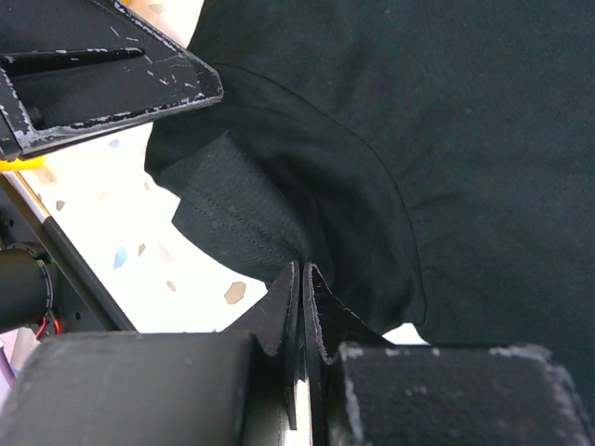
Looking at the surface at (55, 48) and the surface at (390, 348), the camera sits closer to the surface at (390, 348).
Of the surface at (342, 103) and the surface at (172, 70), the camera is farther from the surface at (342, 103).
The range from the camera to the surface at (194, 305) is 25.5 cm.
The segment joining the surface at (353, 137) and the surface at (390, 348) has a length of 17.5 cm.
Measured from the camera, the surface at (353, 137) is 19.7 cm away.
